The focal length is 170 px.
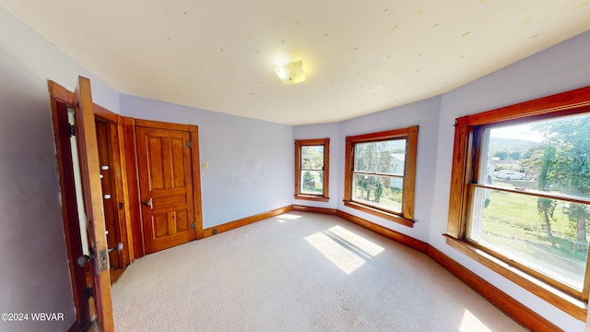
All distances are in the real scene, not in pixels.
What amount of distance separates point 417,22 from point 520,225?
6.68 feet

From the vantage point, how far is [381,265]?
7.29 feet

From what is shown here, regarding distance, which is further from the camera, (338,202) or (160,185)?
(338,202)

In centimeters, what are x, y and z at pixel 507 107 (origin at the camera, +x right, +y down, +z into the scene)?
(194, -53, 155)

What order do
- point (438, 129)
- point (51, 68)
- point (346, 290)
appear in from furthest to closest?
point (438, 129) > point (346, 290) > point (51, 68)

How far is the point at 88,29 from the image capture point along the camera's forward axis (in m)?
1.11

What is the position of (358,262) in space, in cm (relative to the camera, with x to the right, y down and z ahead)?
(85, 129, 228)

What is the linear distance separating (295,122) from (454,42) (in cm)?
286

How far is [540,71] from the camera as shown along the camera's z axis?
136 cm

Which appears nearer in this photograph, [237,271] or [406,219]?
[237,271]

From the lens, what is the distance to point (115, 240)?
7.15 feet

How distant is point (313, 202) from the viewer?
416 cm

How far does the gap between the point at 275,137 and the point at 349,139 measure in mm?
1642

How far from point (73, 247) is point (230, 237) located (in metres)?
1.86

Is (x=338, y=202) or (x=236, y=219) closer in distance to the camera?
(x=236, y=219)

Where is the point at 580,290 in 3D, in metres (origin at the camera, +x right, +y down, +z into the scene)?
(2.06, 0.89, 1.23)

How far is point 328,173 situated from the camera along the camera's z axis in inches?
156

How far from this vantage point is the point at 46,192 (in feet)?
3.78

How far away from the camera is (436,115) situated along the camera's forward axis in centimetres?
231

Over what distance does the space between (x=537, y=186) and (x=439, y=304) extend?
4.47 ft

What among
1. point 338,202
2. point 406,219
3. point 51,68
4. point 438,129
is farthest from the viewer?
point 338,202

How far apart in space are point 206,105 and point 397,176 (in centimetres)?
334

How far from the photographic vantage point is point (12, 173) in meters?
0.94
